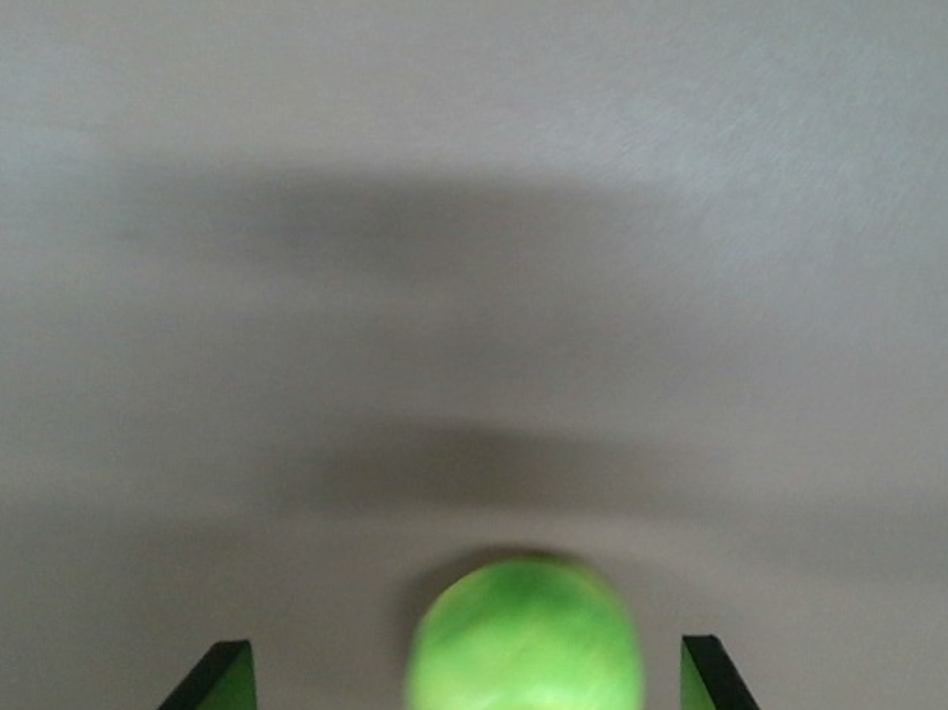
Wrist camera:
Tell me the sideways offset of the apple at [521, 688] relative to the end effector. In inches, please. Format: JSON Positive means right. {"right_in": 0.5}
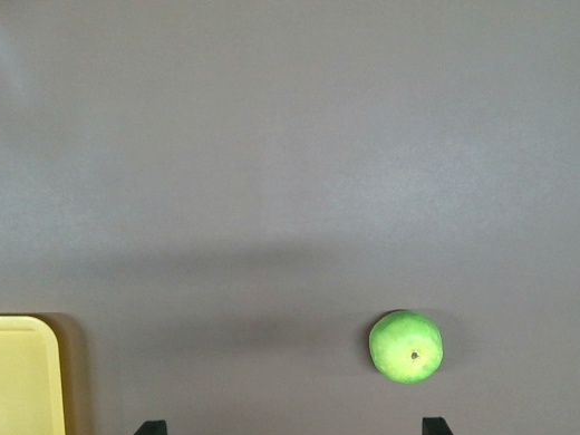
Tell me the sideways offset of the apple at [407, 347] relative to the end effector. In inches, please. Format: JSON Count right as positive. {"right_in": 3.9}
